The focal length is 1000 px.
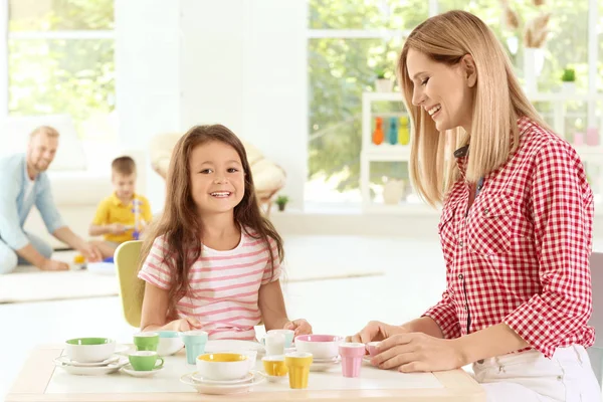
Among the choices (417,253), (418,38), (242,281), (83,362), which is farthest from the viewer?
(417,253)

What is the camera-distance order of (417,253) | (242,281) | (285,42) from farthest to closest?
(285,42) → (417,253) → (242,281)

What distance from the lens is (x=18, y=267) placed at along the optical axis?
6176 millimetres

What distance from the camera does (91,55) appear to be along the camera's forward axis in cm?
902

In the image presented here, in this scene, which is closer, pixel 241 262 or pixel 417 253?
pixel 241 262

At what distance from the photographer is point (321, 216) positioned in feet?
28.4

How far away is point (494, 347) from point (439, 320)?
31 centimetres

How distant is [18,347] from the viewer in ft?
12.9

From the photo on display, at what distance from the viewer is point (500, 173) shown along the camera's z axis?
181 cm

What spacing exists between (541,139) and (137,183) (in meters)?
5.60

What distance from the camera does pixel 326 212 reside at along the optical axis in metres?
8.81

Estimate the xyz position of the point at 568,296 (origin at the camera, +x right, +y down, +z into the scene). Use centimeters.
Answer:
(45, 16, 168)

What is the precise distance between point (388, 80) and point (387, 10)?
0.85 metres

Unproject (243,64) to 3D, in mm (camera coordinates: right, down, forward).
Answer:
(-507, -1194, 8734)

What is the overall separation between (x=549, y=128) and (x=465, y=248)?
10.6 inches

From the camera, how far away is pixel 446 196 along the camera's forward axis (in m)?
2.03

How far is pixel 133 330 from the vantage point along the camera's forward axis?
432 centimetres

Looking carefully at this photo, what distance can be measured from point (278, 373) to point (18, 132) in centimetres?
643

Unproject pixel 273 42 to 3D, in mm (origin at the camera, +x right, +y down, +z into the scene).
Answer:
(-242, -1385, 8711)

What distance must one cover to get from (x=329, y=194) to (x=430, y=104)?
7243 millimetres

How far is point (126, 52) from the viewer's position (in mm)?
8297

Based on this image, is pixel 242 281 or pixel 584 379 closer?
pixel 584 379

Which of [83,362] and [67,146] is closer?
[83,362]
